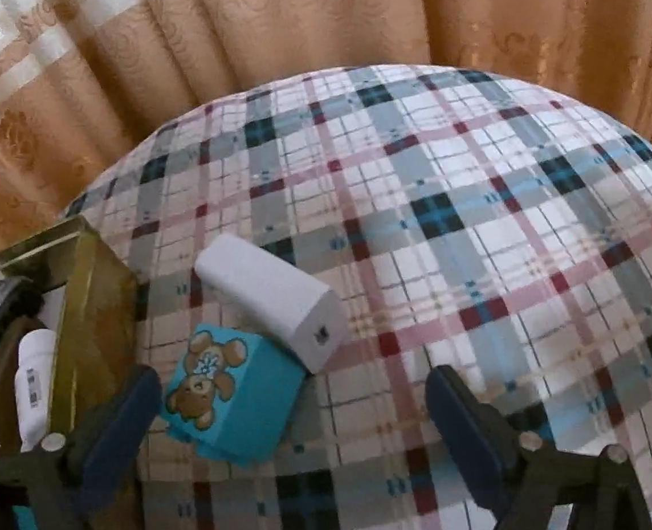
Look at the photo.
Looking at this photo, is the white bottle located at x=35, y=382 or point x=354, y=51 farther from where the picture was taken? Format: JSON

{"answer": "point x=354, y=51"}

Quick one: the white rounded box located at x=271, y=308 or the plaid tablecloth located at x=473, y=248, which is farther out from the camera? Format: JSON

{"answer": "plaid tablecloth"}

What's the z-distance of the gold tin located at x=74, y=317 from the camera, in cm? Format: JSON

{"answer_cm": 11}

